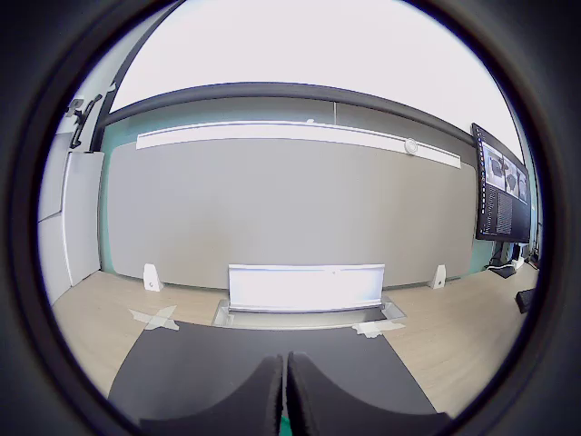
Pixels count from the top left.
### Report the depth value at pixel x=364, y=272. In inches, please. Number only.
19.7

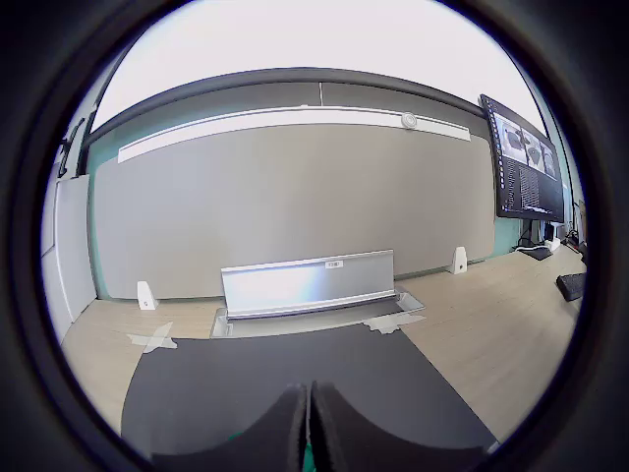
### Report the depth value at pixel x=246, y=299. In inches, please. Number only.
18.7

